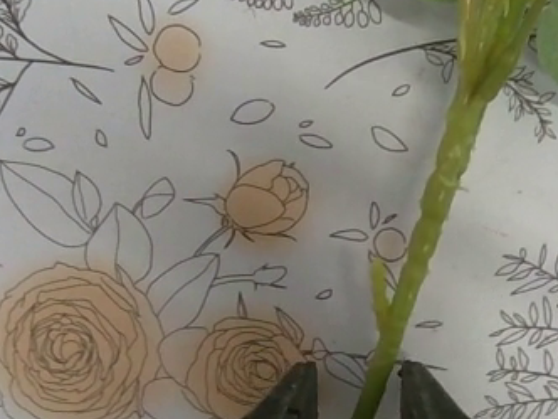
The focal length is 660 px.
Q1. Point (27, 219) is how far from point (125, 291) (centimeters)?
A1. 2.7cm

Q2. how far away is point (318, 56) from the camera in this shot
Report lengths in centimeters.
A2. 15.1cm

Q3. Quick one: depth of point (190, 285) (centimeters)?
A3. 15.3cm

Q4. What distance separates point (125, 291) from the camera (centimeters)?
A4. 15.5cm

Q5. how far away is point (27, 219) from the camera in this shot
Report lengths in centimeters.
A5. 15.7cm

